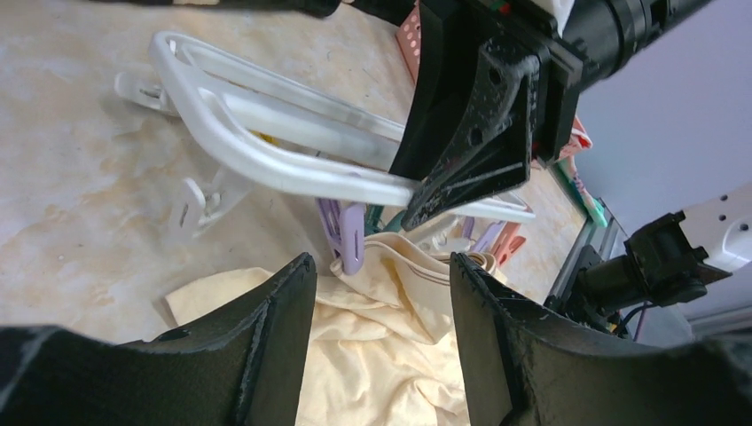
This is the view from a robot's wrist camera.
Q: If the two were slid sideways, each keeping its distance from the camera, until they overlapped in the picture, which of the purple clip at [487, 239] or the white clip at [202, 204] would be partly hidden?
A: The purple clip
Q: Suppose a camera move to centre the white clip at [202, 204] is too small. Which side of centre will the white clip at [202, 204] still be on, left or right?
A: Left
Q: Hit the white clip at [202, 204] from its right side, as seen in the image: would it move toward the picture's middle?
A: No
Q: To set a block down between the lilac clip at [343, 221] and the purple clip at [487, 239] in the image, which side of the lilac clip at [343, 221] should it go on, left or right?
A: Right
Q: Is the claim 'the purple clip at [487, 239] is nearer the camera than the lilac clip at [343, 221]' true?
A: No
